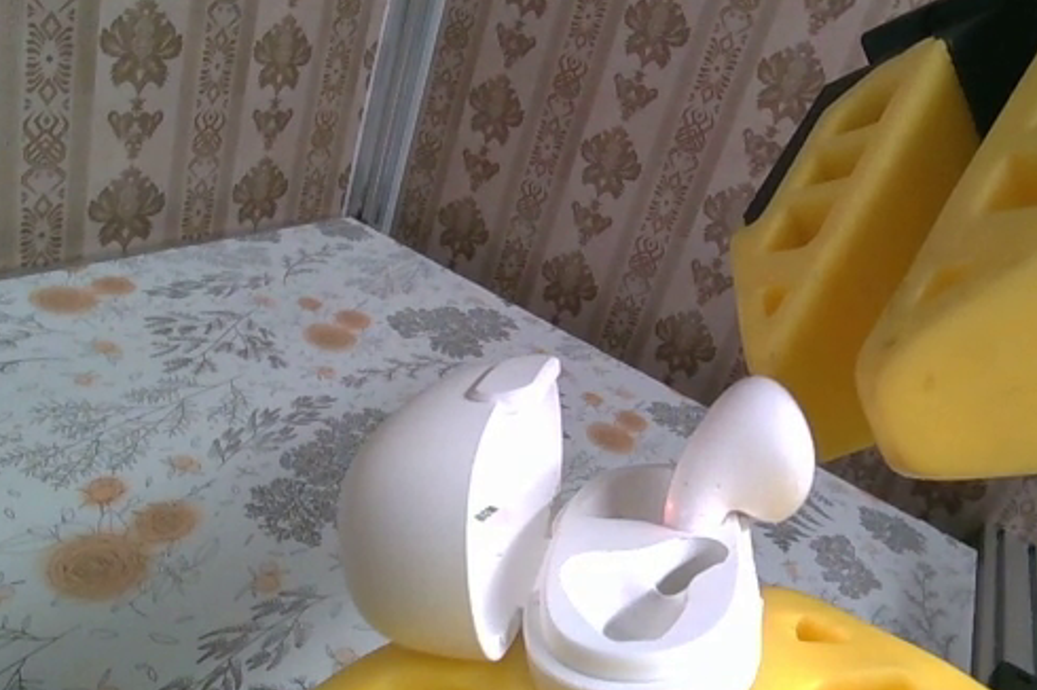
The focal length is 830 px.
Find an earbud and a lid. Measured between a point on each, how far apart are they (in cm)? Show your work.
Earbud: at (750, 462), depth ≈ 8.1 cm
Lid: at (447, 489), depth ≈ 6.4 cm
Difference across the image ≈ 2.6 cm
Depth difference = 8.1 - 6.4 = 1.7 cm
Distance = √(difference across the image² + depth difference²) = √(2.6² + 1.7²) = 3.1 cm
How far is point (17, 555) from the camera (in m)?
0.388
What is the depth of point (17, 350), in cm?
51.6
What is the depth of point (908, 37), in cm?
14.1
